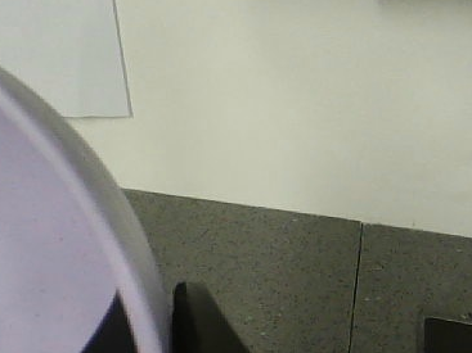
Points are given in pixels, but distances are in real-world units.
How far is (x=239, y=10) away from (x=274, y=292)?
257 mm

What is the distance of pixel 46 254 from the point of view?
13.6cm

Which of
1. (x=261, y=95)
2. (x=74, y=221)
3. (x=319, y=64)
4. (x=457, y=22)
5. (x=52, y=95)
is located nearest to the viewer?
(x=74, y=221)

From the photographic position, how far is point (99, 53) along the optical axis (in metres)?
0.581

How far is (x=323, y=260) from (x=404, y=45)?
219 millimetres

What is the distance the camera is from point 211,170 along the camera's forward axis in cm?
66.2

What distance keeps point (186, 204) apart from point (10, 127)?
1.859 feet

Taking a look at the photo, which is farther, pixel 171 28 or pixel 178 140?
pixel 178 140

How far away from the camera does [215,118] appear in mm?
614

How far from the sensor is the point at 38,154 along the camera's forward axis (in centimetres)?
12.8

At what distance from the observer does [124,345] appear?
9.1 centimetres

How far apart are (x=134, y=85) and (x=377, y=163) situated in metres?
0.238

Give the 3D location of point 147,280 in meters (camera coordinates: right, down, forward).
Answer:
(-0.013, 0.015, 0.091)

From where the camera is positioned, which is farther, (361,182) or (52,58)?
(361,182)

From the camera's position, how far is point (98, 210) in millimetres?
91

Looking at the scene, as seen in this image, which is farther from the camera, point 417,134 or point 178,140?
point 178,140

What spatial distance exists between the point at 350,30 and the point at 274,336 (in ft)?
0.878

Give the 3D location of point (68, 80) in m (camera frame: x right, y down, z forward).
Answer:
(-0.162, -0.094, 0.607)

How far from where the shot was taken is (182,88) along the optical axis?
59.8 centimetres

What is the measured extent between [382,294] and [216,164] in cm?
20.0

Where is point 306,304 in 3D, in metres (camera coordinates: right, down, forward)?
(0.063, 0.116, 0.594)

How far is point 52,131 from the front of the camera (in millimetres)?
95

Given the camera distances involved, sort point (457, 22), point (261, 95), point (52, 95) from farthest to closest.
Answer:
point (52, 95) → point (261, 95) → point (457, 22)
